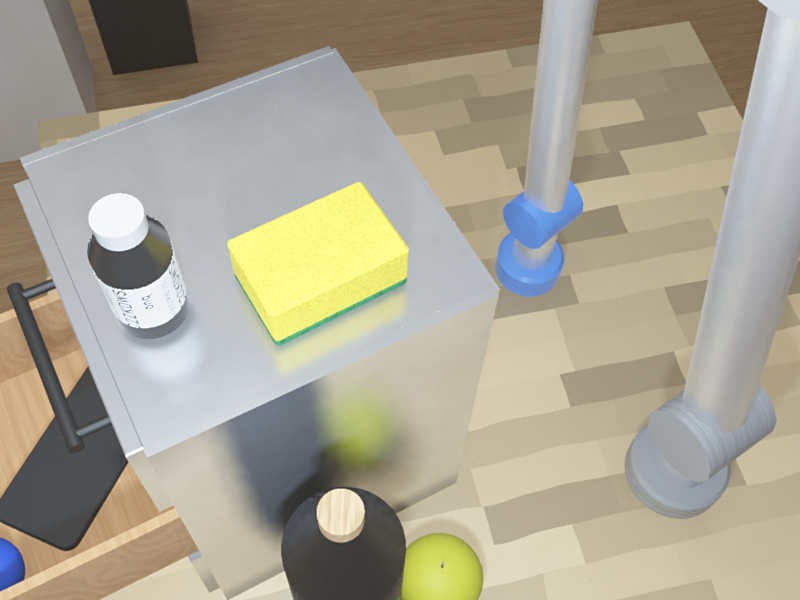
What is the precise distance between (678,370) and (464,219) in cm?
29.3

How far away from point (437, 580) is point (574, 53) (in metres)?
0.458

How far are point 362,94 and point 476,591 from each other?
436mm

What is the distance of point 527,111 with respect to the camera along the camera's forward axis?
118.1 cm

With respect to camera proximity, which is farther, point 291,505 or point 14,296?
point 291,505

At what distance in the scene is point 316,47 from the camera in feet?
7.610

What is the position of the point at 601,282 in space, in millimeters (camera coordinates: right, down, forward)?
(225, -20, 1055)

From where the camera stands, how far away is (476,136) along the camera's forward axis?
115.8cm

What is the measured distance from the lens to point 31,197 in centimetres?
66.4

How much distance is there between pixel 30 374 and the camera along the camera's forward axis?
839mm

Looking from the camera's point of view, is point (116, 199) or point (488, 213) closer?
point (116, 199)

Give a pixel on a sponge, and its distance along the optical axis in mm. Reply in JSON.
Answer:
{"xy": [319, 262], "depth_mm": 582}

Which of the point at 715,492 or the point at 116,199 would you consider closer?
the point at 116,199

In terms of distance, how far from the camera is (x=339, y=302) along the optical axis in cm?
59.4

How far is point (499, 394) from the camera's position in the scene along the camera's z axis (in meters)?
0.982

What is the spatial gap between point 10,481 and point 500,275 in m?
0.534

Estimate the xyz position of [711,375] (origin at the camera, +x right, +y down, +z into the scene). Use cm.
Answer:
(24.6, 6.0, 74.6)

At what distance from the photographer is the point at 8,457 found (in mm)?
799
